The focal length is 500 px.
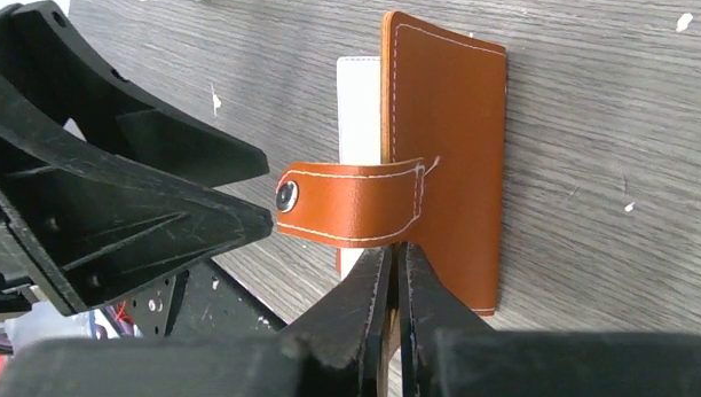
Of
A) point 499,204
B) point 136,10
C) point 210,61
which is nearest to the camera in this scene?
point 499,204

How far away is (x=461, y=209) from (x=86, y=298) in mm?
150

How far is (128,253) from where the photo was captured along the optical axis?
21.6 cm

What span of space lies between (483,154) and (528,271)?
1.91 inches

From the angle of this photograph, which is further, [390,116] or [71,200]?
[71,200]

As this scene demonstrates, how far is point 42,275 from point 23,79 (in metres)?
0.082

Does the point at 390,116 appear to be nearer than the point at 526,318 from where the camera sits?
Yes

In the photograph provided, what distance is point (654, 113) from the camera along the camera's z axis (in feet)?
0.502

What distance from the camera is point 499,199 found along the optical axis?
7.33 inches

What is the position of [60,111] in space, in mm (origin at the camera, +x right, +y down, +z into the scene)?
(-129, -39, 235)

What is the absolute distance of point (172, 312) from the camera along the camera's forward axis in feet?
1.199

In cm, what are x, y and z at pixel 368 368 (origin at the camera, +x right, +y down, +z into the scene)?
(0.3, 2.3, 6.7)

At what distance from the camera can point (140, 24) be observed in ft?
1.409

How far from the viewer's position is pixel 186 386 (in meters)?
0.033

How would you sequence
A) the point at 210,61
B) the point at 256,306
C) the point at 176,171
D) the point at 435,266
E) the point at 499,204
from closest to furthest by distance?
the point at 435,266, the point at 499,204, the point at 176,171, the point at 256,306, the point at 210,61

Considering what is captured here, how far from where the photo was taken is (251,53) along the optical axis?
1.033 ft

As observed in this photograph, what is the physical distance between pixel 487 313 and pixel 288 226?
93 millimetres

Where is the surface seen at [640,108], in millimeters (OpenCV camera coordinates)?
(97, -30, 156)

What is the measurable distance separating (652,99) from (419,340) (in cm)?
13.1

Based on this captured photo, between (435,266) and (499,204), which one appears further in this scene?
(499,204)

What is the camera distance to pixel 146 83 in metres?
0.418

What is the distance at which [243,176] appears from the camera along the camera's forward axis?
0.882ft

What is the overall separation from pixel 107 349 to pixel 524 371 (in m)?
0.028
